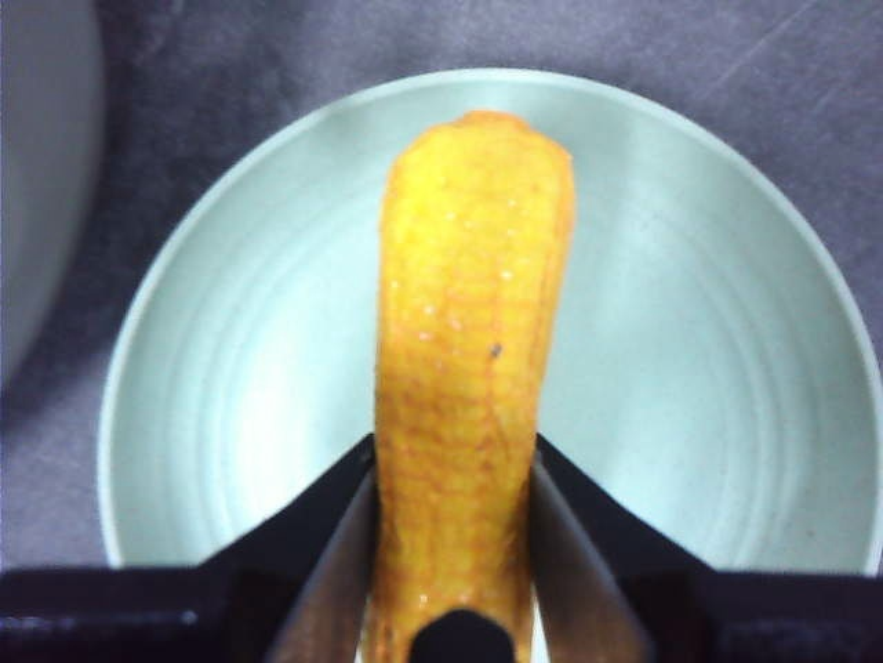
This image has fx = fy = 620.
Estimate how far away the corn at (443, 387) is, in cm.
11.0
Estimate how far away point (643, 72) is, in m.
0.20
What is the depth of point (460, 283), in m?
0.10
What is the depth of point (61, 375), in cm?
19.4
